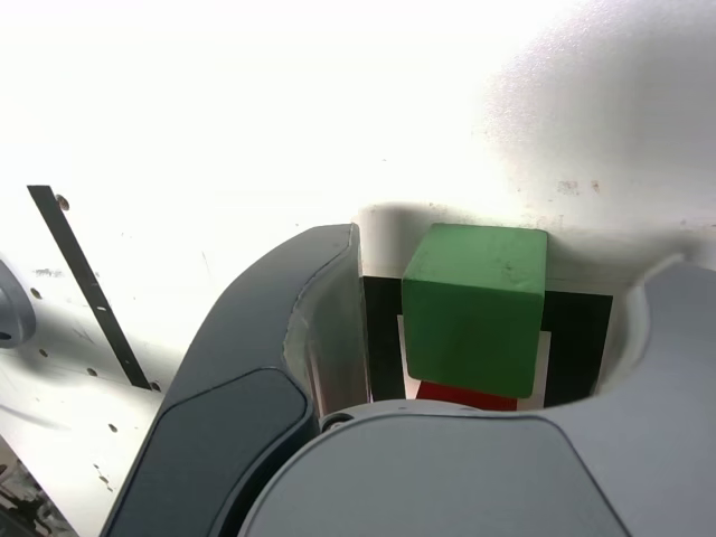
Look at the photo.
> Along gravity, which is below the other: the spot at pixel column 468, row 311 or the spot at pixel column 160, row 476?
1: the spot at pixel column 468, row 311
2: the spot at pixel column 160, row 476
1
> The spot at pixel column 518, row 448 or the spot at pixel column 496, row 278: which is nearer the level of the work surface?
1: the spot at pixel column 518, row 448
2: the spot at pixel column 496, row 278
2
